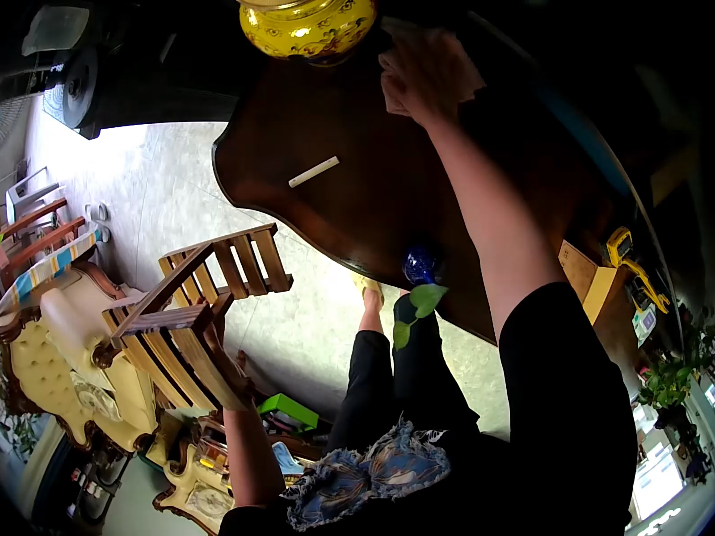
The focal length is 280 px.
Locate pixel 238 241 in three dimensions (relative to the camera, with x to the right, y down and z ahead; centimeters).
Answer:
(-18.9, -4.1, 40.5)

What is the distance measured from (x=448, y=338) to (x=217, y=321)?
1137mm

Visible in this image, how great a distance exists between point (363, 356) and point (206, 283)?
542 mm

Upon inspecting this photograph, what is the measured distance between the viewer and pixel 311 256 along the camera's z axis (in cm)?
113.3

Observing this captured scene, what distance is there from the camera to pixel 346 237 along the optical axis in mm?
525

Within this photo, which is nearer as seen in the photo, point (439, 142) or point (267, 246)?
point (439, 142)

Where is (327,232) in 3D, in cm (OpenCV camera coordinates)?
(-5.8, -6.8, 52.3)

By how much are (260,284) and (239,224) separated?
76.6 cm

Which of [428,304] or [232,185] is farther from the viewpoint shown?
[232,185]

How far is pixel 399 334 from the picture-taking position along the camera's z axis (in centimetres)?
38.5

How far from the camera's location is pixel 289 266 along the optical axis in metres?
1.145

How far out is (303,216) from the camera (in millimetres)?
507

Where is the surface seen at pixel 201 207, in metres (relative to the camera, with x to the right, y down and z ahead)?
(-0.683, -0.263, 1.040)

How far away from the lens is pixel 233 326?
1316 mm

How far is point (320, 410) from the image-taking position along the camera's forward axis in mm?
1527

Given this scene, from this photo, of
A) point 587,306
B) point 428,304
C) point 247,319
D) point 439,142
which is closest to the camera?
point 428,304

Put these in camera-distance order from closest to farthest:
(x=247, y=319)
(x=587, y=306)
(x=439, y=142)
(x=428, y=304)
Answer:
(x=428, y=304), (x=439, y=142), (x=587, y=306), (x=247, y=319)

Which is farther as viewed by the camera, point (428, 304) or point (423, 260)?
point (423, 260)

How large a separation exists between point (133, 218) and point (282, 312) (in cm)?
95.7

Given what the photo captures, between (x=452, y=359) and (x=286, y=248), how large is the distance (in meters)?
1.001

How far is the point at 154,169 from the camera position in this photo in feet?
3.119

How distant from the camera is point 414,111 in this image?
378 mm

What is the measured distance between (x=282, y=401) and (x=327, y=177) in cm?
115.6
